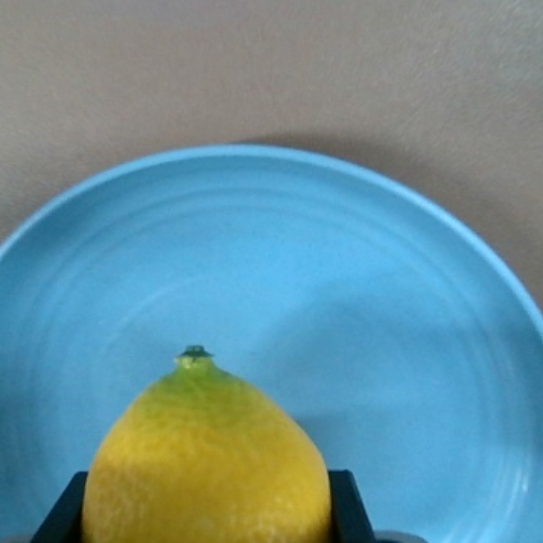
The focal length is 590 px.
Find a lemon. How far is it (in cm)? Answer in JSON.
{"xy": [207, 519], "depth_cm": 11.0}
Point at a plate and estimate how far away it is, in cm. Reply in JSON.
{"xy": [332, 288], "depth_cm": 17.0}
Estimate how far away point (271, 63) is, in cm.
16.8
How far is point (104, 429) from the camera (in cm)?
19.0
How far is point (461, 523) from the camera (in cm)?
18.1
